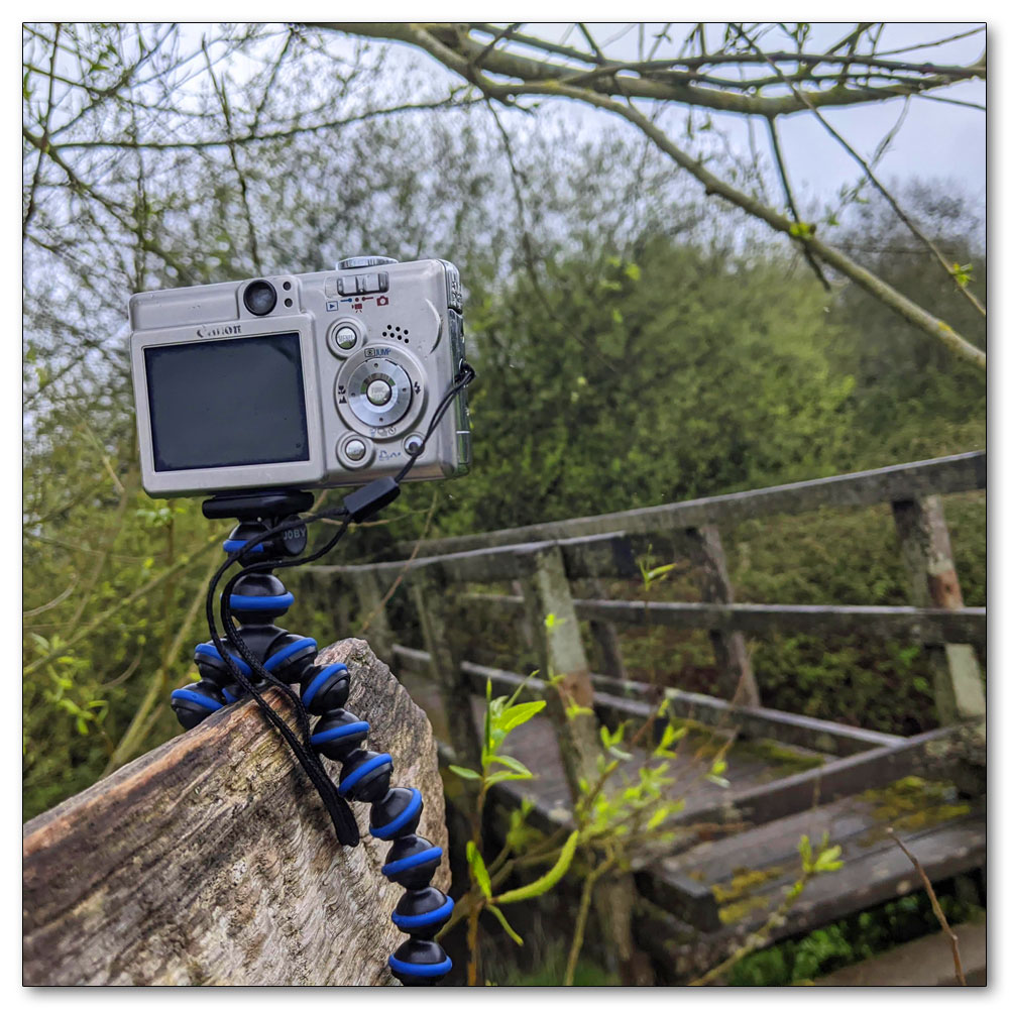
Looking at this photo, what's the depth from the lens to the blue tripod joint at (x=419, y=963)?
~34.3 cm.

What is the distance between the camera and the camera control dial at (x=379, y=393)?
~33.0 cm.

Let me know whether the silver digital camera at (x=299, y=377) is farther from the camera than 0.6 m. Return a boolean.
False

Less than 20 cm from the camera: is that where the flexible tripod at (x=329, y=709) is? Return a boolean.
False

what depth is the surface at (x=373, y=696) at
~38.1 cm.

